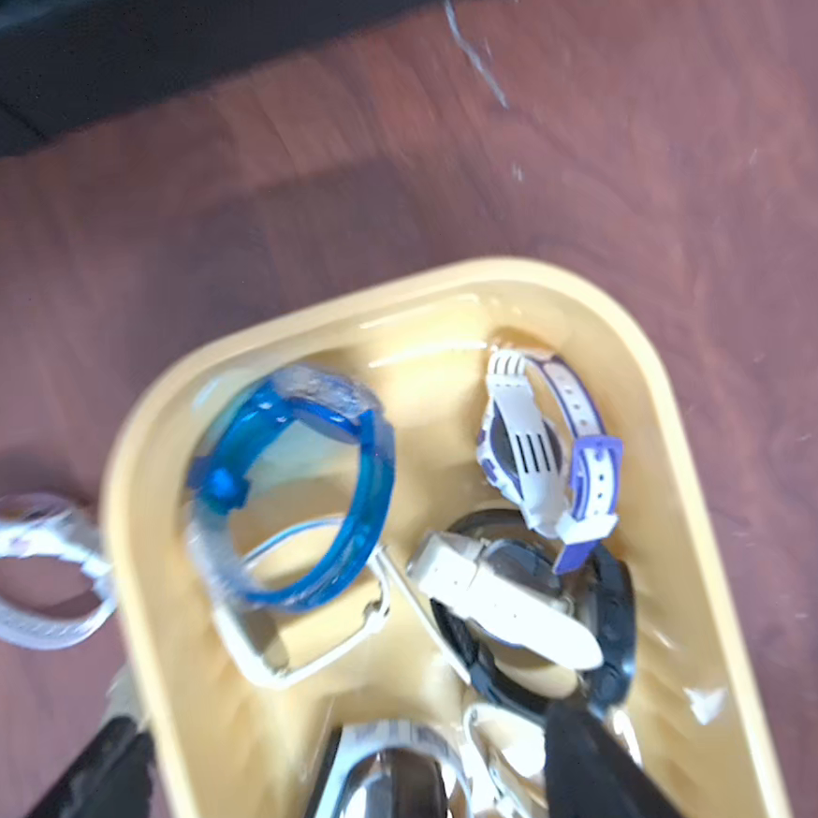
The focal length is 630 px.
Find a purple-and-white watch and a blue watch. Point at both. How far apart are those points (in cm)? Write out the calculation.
Purple-and-white watch: at (558, 485), depth ≈ 21.0 cm
Blue watch: at (308, 395), depth ≈ 22.0 cm
Gap in the image plane ≈ 8.9 cm
Depth gap = 22.0 - 21.0 = 1.0 cm
Distance = √(gap in the image plane² + depth gap²) = √(8.9² + 1.0²) = 9.0 cm
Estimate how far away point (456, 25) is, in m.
0.246
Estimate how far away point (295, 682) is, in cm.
22.5
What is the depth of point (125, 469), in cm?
18.3
